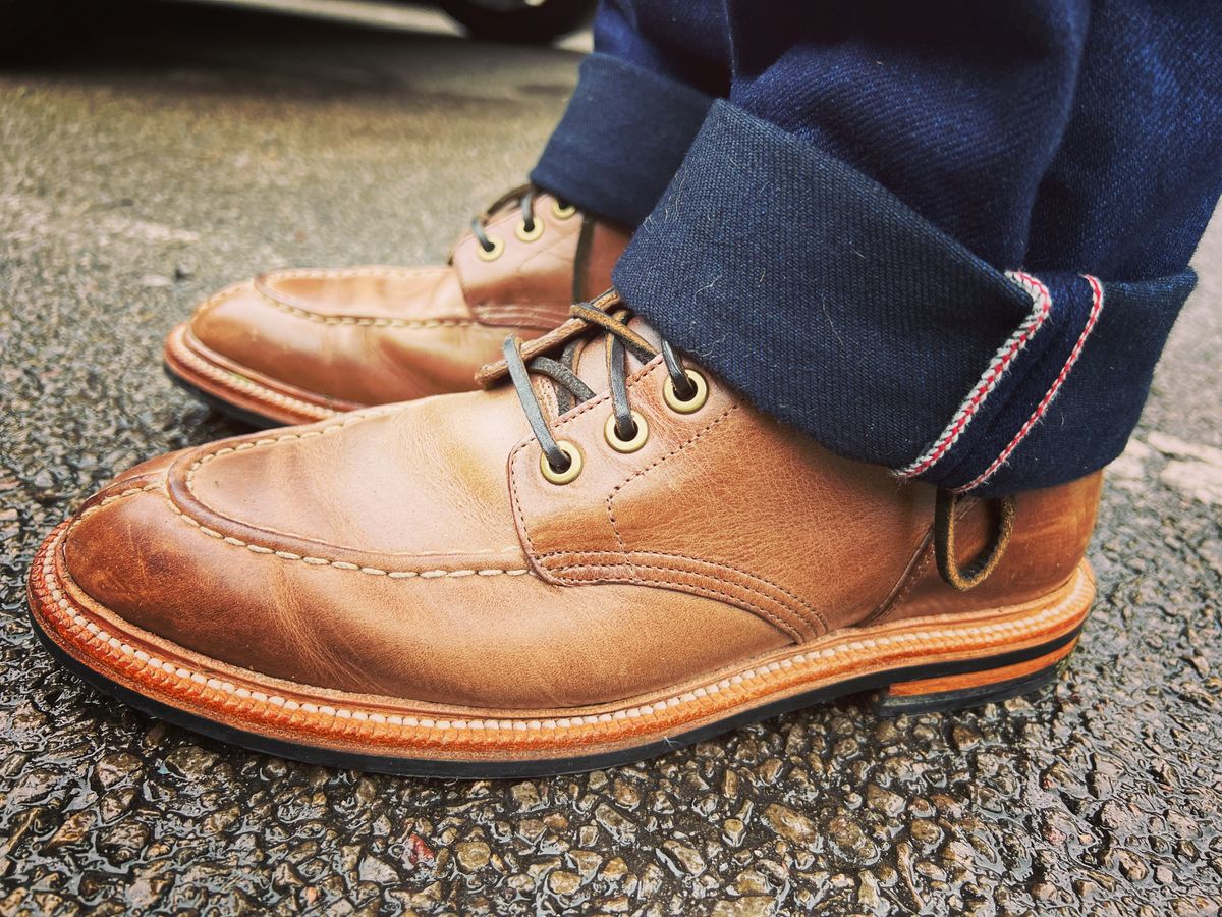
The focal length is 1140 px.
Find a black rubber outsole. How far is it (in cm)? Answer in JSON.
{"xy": [588, 759], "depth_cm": 33.2}
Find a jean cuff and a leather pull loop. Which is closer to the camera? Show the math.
Jean cuff: pixel (887, 317), depth ≈ 30.2 cm
Leather pull loop: pixel (984, 556), depth ≈ 35.5 cm
Depths: 30.2 < 35.5
Answer: jean cuff
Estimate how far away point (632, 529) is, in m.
0.325
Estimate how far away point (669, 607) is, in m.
0.333
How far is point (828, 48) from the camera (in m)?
0.306
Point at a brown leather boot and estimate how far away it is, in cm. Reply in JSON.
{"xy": [550, 574], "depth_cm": 32.5}
